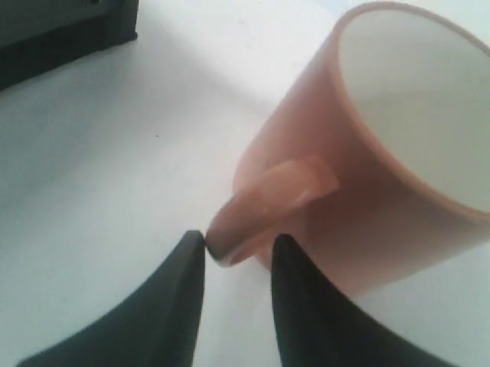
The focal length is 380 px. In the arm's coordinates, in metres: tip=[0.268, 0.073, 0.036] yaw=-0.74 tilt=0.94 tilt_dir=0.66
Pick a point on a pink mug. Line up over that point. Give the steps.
Pink mug: pixel (367, 207)
Where the gripper would land: (217, 308)
Gap right in the picture ≈ 0.027 m
Gap up in the picture ≈ 0.013 m
Picture right, in the arm's axes = (cos(yaw), sin(yaw)) = (cos(-0.74), sin(-0.74)) = (0.738, -0.674)
Picture up, in the arm's axes = (-sin(yaw), cos(yaw)) = (0.674, 0.738)
Move = gap right * picture right + gap up * picture up = 0.027 * (0.738, -0.674) + 0.013 * (0.674, 0.738) = (0.029, -0.009) m
New position = tip + move = (0.268, 0.073) + (0.029, -0.009) = (0.297, 0.064) m
Distance to move = sqrt(0.029^2 + (-0.009)^2) = 0.030 m
Lined up to begin with (within 0.02 m)? 0.030 >= 0.02, so no
